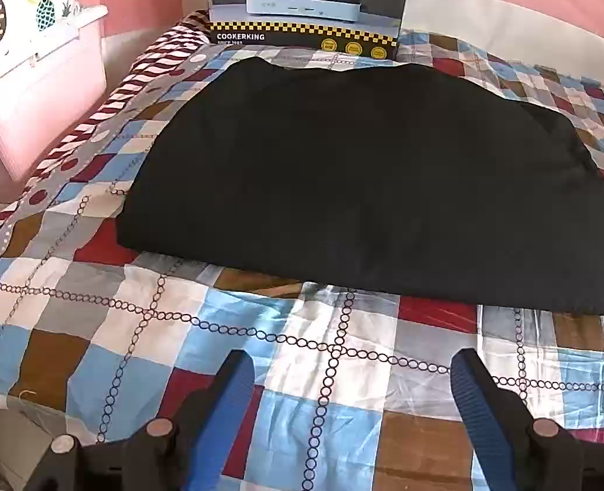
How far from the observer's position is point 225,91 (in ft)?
1.323

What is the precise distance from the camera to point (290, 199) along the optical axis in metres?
0.297

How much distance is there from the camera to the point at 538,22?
2.126 feet

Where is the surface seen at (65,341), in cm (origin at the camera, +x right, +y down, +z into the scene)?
(-20.9, 7.9, 25.5)

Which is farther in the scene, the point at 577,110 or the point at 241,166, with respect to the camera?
the point at 577,110

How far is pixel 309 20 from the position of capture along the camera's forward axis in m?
0.655

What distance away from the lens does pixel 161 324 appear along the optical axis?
27.1cm

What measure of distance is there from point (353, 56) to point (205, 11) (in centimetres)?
47.2

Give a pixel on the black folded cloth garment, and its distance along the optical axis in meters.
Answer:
(372, 191), 0.294 meters

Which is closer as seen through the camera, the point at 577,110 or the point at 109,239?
the point at 109,239

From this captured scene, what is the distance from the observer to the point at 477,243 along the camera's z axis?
0.273 metres

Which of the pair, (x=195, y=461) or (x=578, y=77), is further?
(x=578, y=77)

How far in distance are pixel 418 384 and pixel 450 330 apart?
6.0cm

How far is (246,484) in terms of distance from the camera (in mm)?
200

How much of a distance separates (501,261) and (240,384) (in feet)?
0.832

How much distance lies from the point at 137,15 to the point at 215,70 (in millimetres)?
613

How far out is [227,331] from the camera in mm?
271

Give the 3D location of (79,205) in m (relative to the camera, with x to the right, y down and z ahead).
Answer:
(-0.269, -0.049, 0.370)
